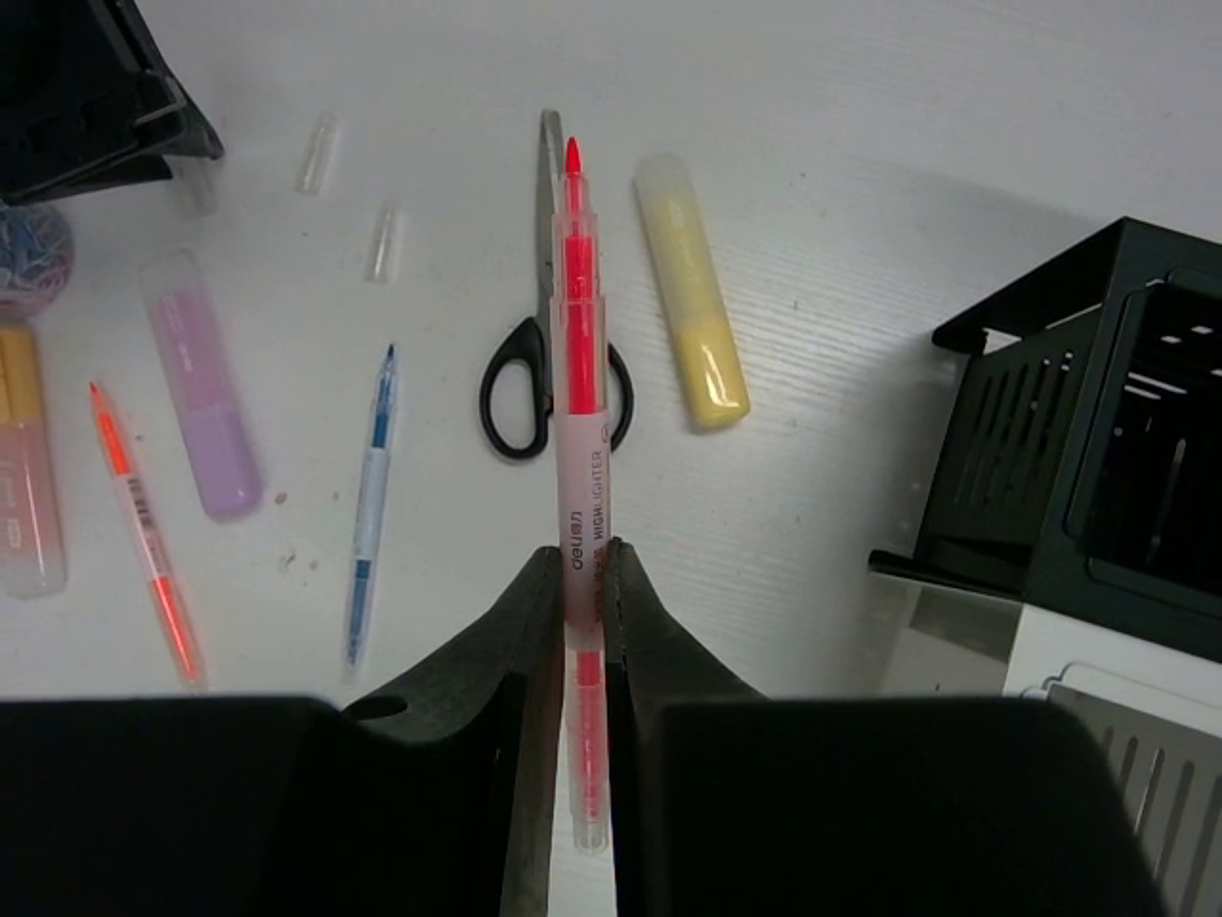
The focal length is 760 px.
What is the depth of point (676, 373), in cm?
32.9
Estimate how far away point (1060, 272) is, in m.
0.237
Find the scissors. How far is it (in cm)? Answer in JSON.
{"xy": [527, 344], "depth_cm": 32.6}
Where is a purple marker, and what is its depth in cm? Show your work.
Pixel: (176, 297)
Edges: (166, 255), (237, 515)
Size in pixels = sqrt((237 - 166)**2 + (515 - 255)**2) = 270 px
Actual size ~ 12.2 cm
Distance = focal length * actual size / size in pixels = 760 * 12.2 / 270 = 34.3 cm
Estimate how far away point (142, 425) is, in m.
0.332
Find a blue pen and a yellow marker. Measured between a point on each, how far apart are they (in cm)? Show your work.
Blue pen: pixel (371, 501), depth ~ 32.5 cm
Yellow marker: pixel (701, 335), depth ~ 31.4 cm
Offset across the image ~ 15.7 cm
Depth offset = 32.5 - 31.4 = 1.1 cm
Straight-line distance = sqrt(offset across the image**2 + depth offset**2) = sqrt(15.7**2 + 1.1**2) = 15.7 cm
